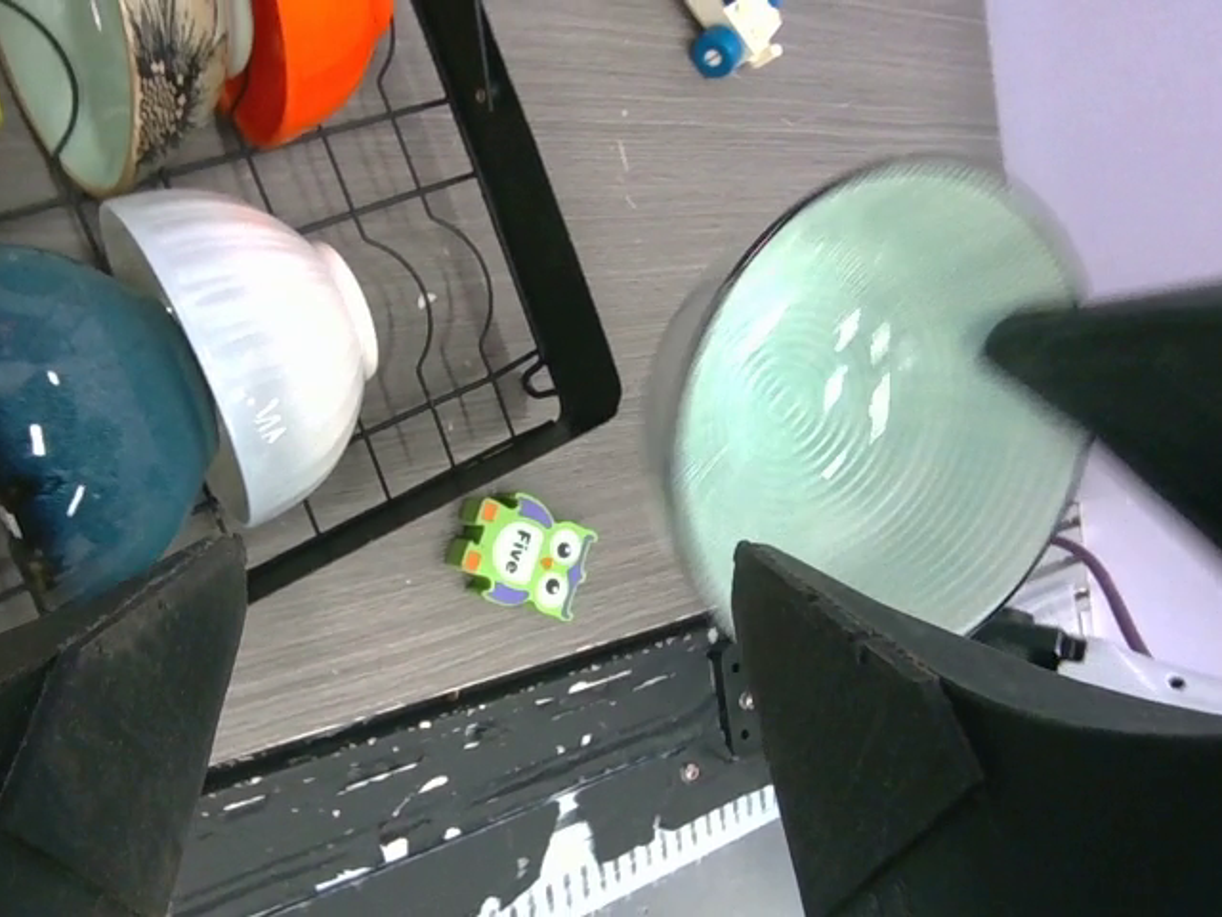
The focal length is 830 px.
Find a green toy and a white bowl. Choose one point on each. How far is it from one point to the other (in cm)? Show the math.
Green toy: pixel (520, 553), depth ≈ 40.3 cm
White bowl: pixel (254, 285), depth ≈ 24.5 cm
Gap across the image ≈ 12.7 cm
Depth gap = 40.3 - 24.5 = 15.8 cm
Total distance = √(gap across the image² + depth gap²) = √(12.7² + 15.8²) = 20.3 cm
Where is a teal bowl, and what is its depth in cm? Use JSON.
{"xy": [52, 352], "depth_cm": 21.2}
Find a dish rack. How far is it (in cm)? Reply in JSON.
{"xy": [413, 182], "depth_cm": 40.2}
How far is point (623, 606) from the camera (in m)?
0.456
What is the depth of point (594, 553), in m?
0.447
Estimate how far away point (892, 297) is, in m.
0.189
